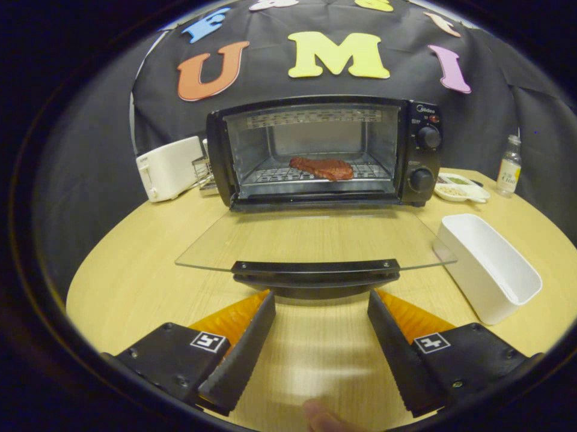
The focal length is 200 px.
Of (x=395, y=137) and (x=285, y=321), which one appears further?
(x=395, y=137)

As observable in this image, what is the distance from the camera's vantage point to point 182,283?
0.21 meters

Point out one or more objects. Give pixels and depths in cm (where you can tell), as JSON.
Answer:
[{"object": "wire rack", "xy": [277, 174]}, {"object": "reddish-brown steak", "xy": [321, 167], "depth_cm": 29.8}, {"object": "small bottle", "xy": [509, 166]}, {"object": "white rectangular tub", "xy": [488, 267]}, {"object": "toaster oven door", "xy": [308, 240], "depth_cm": 25.4}, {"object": "white toaster", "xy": [166, 168], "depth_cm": 43.6}]

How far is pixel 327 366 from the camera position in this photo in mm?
103

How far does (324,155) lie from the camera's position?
17.82 inches

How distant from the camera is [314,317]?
15.0cm

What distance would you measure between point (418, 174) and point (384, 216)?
0.09 metres

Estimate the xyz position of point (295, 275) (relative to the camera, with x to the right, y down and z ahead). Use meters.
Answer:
(0.004, 0.053, 0.148)

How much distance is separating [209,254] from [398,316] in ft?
0.79

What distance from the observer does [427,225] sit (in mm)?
237

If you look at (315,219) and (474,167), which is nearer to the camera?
(315,219)

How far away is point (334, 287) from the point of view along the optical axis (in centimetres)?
14.3

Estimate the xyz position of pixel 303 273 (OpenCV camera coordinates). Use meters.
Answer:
(0.010, 0.051, 0.146)

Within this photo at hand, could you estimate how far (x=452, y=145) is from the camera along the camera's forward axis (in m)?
0.50

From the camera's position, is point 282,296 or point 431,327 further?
point 282,296

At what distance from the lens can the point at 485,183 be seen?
0.35 metres

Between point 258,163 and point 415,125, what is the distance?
0.30 metres

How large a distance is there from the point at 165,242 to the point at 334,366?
1.093 ft
